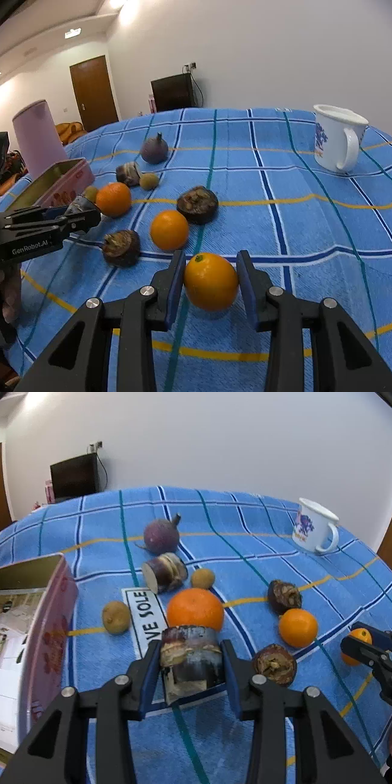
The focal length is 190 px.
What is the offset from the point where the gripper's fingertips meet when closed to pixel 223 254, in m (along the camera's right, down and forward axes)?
(0.013, 0.006, 0.026)

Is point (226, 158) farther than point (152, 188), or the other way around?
point (226, 158)

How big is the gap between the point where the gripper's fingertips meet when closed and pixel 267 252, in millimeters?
54

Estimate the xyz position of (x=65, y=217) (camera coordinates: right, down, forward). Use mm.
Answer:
(-123, 18, 141)

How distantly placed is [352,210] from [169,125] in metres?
0.381

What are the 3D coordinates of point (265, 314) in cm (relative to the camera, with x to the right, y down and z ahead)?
(2.8, 4.8, 6.0)

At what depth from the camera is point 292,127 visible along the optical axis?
1.051ft

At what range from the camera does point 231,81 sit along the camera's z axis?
1331 millimetres

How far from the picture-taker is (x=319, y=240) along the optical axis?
0.137 meters

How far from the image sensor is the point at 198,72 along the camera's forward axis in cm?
154.3

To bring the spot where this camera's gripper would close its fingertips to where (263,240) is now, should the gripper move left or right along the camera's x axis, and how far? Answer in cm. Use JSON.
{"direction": "right", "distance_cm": 5.0}

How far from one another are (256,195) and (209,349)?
17.1 cm

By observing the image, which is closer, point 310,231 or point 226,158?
point 310,231

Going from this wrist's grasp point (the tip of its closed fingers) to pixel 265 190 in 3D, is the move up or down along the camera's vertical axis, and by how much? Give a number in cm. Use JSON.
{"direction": "up", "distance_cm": 5.1}

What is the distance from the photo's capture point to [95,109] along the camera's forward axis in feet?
11.529

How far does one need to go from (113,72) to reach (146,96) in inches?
67.54

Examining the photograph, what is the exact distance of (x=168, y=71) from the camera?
1872 millimetres

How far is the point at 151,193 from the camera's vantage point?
0.246 m

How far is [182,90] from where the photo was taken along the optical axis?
166.3cm

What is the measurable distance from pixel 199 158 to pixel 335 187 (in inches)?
8.59

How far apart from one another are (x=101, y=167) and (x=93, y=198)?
14.0cm

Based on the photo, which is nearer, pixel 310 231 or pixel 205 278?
pixel 205 278

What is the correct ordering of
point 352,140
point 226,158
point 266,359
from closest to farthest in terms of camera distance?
1. point 266,359
2. point 352,140
3. point 226,158

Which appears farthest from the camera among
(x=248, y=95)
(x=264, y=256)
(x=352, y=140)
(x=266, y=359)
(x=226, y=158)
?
(x=248, y=95)

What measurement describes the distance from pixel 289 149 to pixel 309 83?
1014 millimetres

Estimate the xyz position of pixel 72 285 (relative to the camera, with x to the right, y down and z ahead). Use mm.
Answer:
(-128, 87, 140)

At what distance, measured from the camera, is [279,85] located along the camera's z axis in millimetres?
1041
